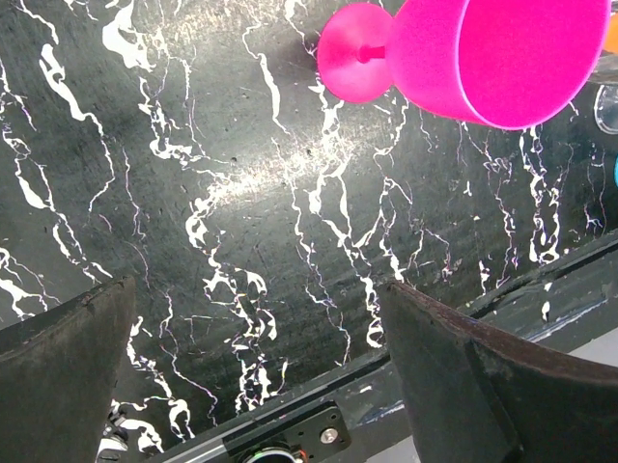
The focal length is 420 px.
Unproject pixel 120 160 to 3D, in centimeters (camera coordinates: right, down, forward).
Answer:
(-14.2, -5.4, 30.2)

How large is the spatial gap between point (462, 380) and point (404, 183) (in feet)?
1.046

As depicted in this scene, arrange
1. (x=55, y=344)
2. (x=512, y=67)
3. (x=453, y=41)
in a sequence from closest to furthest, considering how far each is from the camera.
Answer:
(x=55, y=344), (x=453, y=41), (x=512, y=67)

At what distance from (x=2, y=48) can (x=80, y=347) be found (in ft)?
0.842

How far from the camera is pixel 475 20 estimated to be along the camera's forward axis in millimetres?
257

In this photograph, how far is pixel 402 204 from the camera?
0.406 meters

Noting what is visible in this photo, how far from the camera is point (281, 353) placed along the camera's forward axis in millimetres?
415

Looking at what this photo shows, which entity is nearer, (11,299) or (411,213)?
(11,299)

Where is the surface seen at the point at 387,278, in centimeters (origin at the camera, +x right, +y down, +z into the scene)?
(7.8, 4.7, 42.9)

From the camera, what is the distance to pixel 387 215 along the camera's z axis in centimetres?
40.4

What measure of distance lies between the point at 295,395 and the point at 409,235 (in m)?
0.204

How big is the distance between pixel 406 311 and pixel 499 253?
385 mm

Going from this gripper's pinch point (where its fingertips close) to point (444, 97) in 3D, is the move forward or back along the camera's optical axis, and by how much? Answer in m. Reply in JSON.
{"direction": "forward", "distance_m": 0.063}

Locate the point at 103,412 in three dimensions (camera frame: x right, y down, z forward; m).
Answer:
(-0.061, 0.054, 0.117)

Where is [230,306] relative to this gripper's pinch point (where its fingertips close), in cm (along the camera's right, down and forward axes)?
(-5.3, 4.9, 22.8)

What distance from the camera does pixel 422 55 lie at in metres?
0.210

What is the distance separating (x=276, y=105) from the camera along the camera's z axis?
332 millimetres

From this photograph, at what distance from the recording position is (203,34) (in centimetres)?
29.5

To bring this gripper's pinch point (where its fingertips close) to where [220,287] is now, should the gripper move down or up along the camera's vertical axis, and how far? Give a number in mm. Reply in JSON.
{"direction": "down", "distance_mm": 31}

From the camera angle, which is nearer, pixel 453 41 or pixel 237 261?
pixel 453 41

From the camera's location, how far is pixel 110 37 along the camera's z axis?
0.898 feet

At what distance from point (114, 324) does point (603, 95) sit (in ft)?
1.654

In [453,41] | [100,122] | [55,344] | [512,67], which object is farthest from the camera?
[100,122]

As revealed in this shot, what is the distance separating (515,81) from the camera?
0.238m

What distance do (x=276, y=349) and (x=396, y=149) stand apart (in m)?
0.220

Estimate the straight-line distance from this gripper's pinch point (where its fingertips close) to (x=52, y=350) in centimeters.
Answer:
7.2
